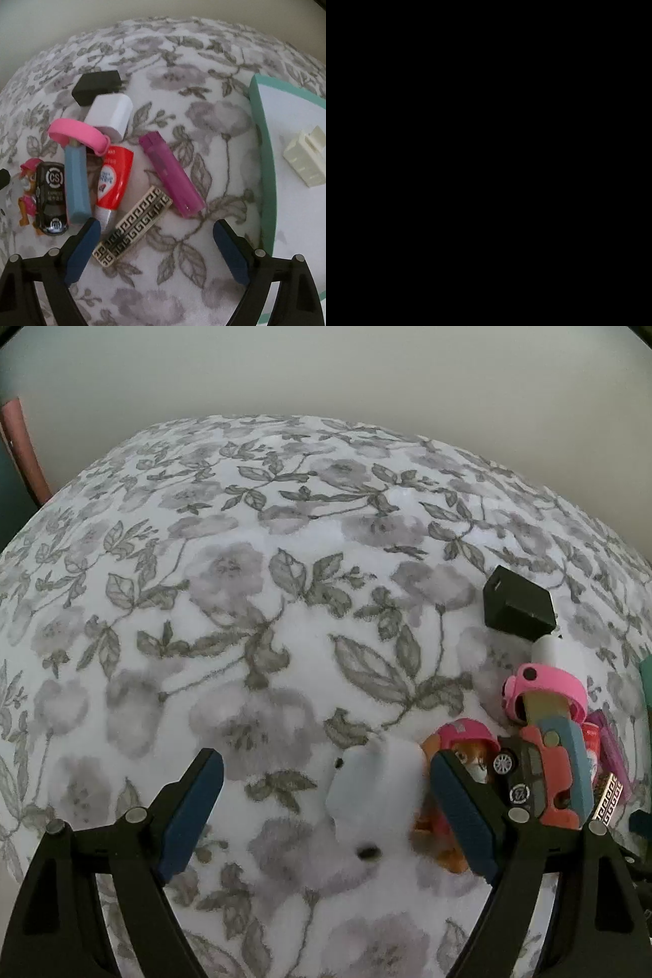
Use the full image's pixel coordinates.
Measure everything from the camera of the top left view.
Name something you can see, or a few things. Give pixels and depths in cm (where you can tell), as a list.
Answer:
- floral bedspread [178,80]: 17.4 cm
- blue bar [76,180]: 10.7 cm
- white box [112,114]: 13.4 cm
- cream clip [307,159]
- red tube [114,180]: 11.9 cm
- black-and-cream patterned clip [132,226]: 10.9 cm

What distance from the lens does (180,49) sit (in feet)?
0.656

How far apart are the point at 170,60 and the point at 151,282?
26.2cm

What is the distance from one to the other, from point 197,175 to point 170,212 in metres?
0.038

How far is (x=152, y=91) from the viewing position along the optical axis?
172 millimetres

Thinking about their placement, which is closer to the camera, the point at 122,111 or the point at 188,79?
the point at 122,111

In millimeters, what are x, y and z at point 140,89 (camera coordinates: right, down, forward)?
(-26, -90, 176)

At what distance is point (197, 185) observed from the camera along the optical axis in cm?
12.9

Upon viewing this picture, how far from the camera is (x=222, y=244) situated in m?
0.087

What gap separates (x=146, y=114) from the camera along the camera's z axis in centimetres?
16.1

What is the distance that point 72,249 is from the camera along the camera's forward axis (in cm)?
6.4

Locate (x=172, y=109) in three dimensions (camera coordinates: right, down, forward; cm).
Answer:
(1.0, -5.6, 15.9)

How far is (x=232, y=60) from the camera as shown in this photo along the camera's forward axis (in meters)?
0.181

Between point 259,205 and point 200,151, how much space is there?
7.2 centimetres

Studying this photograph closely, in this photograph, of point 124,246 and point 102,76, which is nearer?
point 124,246

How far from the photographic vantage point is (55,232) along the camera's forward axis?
0.109m

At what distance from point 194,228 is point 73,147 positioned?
12.0 cm

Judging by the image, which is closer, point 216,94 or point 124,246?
point 124,246
